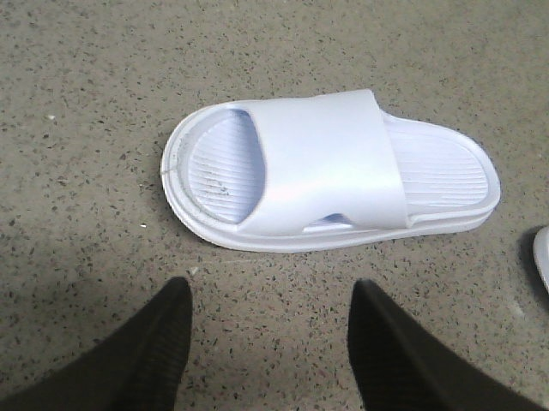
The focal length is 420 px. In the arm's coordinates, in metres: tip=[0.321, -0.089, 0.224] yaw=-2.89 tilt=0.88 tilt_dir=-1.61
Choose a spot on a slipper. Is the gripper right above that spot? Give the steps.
Slipper: at (327, 171)
Going straight down, the gripper lands at: (189, 349)
Error right in the image ≈ 0.054 m
Error up in the image ≈ 0.089 m
Image right, in the arm's axes = (cos(yaw), sin(yaw)) = (cos(-2.89), sin(-2.89)) = (-0.969, -0.249)
Image up, in the arm's axes = (-sin(yaw), cos(yaw)) = (0.249, -0.969)
Move = error right × image right + error up × image up = 0.054 × (-0.969, -0.249) + 0.089 × (0.249, -0.969) = (-0.030, -0.100) m
New position = tip + move = (0.321, -0.089) + (-0.030, -0.100) = (0.291, -0.189) m
Distance to move = √((-0.030)² + (-0.100)²) = 0.104 m
Lined up (within 0.02 m)? 0.104 ≥ 0.02, so no
